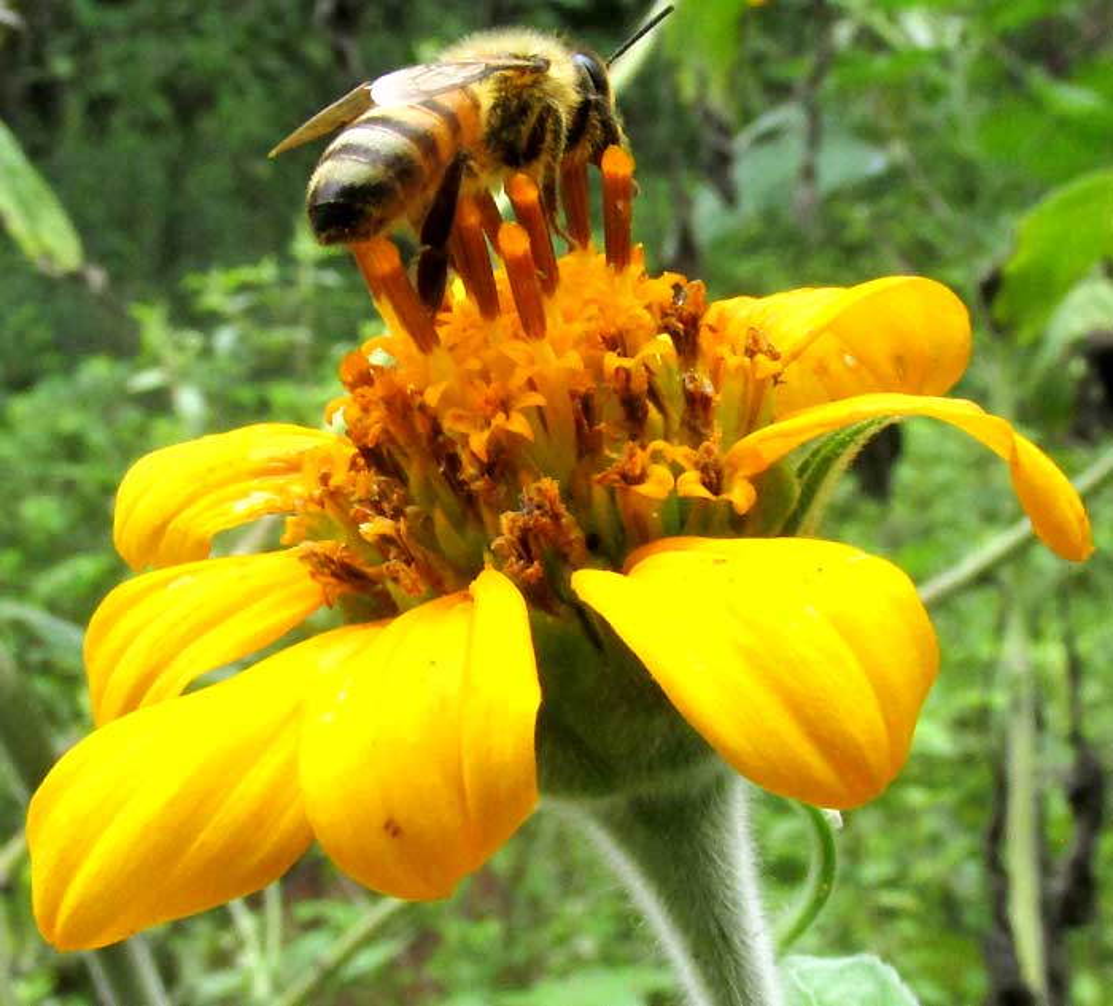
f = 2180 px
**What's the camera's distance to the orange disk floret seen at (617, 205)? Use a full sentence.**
In camera coordinates, the orange disk floret seen at (617, 205) has a depth of 8.7 cm.

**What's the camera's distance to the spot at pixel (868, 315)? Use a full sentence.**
In camera coordinates, the spot at pixel (868, 315) has a depth of 8.8 cm.

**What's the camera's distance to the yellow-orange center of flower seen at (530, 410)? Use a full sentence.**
In camera coordinates, the yellow-orange center of flower seen at (530, 410) has a depth of 8.0 cm.

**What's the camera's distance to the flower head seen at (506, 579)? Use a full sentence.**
In camera coordinates, the flower head seen at (506, 579) has a depth of 7.4 cm.

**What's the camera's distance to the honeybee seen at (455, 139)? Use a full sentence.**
In camera coordinates, the honeybee seen at (455, 139) has a depth of 8.3 cm.

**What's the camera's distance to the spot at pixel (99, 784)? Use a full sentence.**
In camera coordinates, the spot at pixel (99, 784) has a depth of 7.1 cm.

